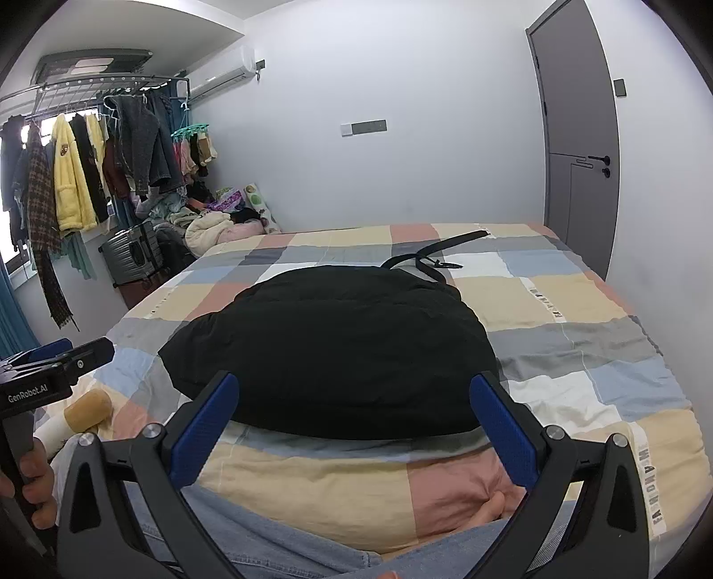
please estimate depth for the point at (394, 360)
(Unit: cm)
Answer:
33.5 centimeters.
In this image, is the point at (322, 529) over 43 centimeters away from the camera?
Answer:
No.
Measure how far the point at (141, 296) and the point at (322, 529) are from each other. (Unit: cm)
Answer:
231.1 centimeters.
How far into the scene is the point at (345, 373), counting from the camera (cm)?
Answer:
32.9 centimeters.
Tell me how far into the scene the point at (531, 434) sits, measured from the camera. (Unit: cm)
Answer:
6.5 centimeters.
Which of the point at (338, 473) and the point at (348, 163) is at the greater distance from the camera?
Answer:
The point at (348, 163).
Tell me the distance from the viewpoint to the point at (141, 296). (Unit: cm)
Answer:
176.9 centimeters.
